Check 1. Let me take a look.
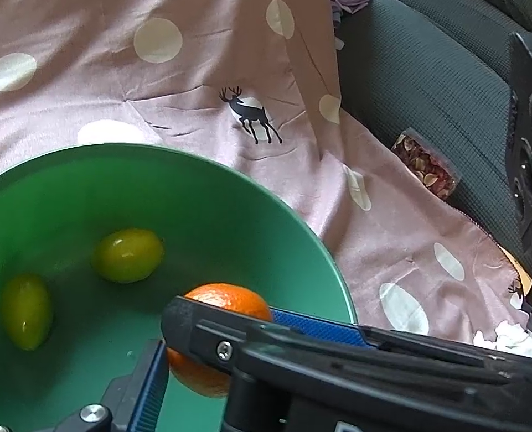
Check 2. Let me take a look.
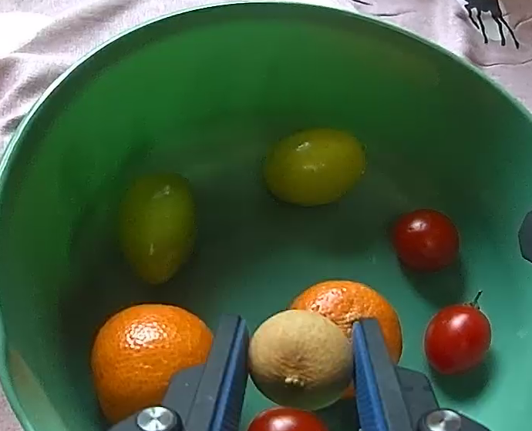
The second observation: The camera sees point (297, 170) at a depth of 20.4 centimetres.
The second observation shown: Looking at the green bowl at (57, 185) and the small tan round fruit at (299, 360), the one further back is the green bowl.
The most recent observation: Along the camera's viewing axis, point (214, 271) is 19.5 centimetres out.
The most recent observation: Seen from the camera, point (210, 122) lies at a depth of 20.9 centimetres.
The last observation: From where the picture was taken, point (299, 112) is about 21.6 centimetres away.
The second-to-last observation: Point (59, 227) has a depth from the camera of 18.5 centimetres.
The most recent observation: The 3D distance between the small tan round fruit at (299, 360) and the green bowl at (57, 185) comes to 10.0 centimetres.
